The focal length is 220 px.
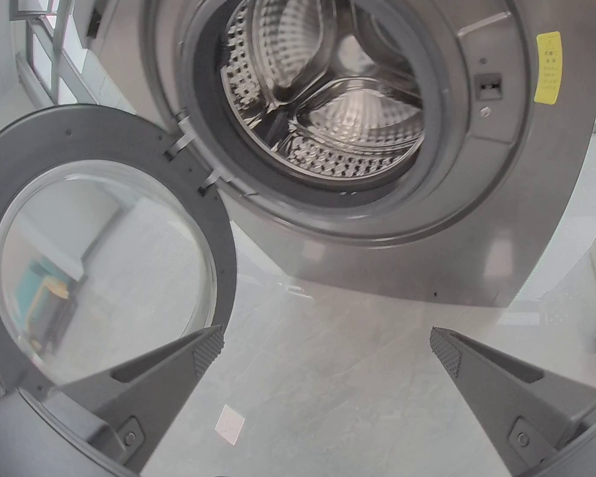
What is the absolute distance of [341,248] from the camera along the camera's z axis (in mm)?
395

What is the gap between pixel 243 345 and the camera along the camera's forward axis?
2.091 ft

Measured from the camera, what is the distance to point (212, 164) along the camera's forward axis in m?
0.355

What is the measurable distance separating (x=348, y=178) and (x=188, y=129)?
265mm

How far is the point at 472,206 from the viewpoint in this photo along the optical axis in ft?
0.661

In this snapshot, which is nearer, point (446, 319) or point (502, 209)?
point (502, 209)

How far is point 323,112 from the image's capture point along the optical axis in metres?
0.484

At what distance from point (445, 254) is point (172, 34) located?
0.452m

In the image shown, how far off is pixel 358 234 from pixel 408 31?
27.4 cm

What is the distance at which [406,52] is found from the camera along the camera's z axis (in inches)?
4.75

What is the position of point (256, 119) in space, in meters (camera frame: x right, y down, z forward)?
(-0.107, -0.288, 0.503)

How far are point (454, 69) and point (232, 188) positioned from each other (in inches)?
14.57

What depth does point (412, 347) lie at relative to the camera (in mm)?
420

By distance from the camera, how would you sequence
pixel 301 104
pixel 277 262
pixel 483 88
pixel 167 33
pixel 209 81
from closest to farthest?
1. pixel 483 88
2. pixel 167 33
3. pixel 209 81
4. pixel 301 104
5. pixel 277 262

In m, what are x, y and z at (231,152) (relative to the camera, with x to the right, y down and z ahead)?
(-0.105, -0.131, 0.328)

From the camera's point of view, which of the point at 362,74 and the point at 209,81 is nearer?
the point at 209,81

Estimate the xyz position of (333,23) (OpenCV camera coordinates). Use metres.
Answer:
(0.057, -0.397, 0.303)

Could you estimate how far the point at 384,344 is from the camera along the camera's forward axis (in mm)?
456

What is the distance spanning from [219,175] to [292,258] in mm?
261

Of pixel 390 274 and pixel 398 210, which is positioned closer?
pixel 398 210

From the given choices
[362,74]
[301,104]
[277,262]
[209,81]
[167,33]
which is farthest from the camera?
[277,262]

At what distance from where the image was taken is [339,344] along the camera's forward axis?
509mm

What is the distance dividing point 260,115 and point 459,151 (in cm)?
48.7
